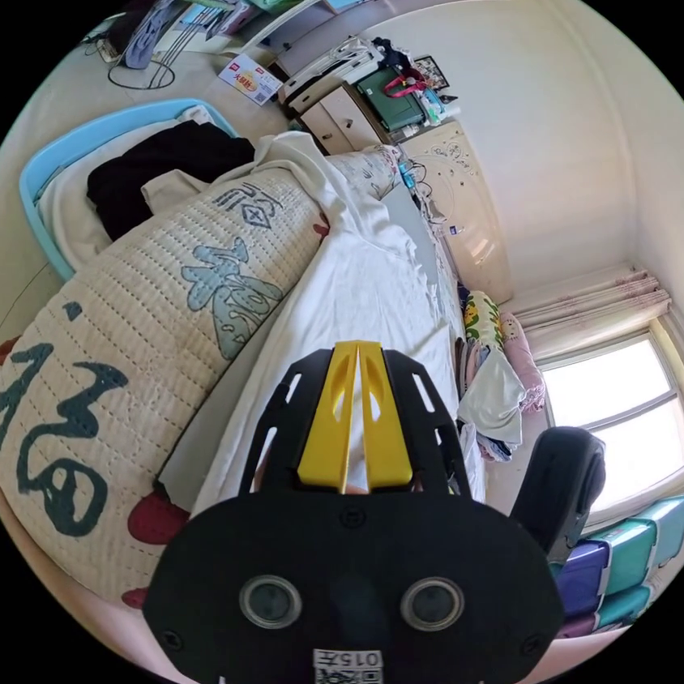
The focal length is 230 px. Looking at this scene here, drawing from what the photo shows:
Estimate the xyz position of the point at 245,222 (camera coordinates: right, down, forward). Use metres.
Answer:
(-0.083, -0.100, 0.168)

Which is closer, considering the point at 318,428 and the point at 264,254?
the point at 318,428

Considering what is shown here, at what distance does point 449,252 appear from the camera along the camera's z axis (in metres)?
1.812

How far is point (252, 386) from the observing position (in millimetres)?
120

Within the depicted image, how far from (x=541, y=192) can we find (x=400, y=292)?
2.131 m

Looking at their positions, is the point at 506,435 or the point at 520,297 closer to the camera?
the point at 506,435

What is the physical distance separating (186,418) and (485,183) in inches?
86.15

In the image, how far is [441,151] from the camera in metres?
1.243

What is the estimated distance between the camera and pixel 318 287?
0.198m

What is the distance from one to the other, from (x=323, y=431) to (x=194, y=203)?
20.1cm

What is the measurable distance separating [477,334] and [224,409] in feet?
5.079

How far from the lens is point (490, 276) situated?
75.05 inches

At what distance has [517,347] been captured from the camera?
4.186ft

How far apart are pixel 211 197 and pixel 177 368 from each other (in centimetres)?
15.5

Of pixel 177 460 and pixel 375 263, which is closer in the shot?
pixel 177 460

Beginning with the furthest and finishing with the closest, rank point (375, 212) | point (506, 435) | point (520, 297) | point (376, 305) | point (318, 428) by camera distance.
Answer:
point (520, 297), point (506, 435), point (375, 212), point (376, 305), point (318, 428)

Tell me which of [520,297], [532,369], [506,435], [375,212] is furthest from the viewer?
[520,297]

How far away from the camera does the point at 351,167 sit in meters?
0.476

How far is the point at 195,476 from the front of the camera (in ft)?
0.275

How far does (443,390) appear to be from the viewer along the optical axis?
1.547 ft

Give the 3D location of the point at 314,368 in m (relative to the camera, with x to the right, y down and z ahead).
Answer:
(-0.012, 0.012, 0.101)

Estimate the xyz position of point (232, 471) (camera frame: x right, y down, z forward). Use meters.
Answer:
(-0.055, 0.063, 0.095)

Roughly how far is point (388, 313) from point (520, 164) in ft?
6.890
